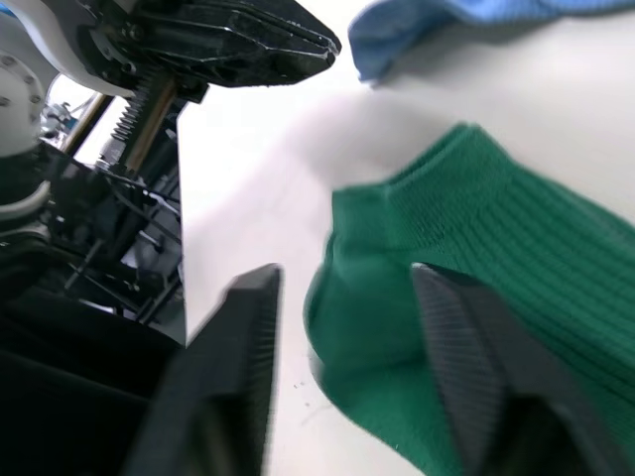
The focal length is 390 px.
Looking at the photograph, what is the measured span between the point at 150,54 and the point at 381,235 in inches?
4.18

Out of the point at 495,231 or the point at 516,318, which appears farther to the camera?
the point at 495,231

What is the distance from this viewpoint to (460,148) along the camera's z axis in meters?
0.120

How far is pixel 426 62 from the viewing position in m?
0.208

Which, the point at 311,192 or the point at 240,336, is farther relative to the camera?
the point at 311,192

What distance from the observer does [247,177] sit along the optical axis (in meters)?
0.302

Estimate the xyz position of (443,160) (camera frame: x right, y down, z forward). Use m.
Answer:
(0.040, -0.024, 0.122)

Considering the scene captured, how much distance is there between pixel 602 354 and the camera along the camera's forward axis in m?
0.089

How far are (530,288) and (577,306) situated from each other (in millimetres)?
12

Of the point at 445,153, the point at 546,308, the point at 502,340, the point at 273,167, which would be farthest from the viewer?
the point at 273,167

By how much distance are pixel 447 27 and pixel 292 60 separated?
141 millimetres

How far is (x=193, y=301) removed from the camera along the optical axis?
277 millimetres

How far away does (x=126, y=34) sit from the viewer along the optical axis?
0.135 m

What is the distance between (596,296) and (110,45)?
177 mm

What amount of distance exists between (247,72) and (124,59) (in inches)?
2.48

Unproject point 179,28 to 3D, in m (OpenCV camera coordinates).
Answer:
(-0.045, -0.067, 0.124)

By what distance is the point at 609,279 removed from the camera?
92 mm

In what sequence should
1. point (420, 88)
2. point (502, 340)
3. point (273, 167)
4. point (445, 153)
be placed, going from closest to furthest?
point (502, 340) → point (445, 153) → point (420, 88) → point (273, 167)

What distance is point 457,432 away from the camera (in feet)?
0.222

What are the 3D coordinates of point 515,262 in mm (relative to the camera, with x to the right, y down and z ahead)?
(56, 8, 109)

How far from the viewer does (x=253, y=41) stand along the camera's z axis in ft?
0.356

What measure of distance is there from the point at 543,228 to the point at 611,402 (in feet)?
0.156
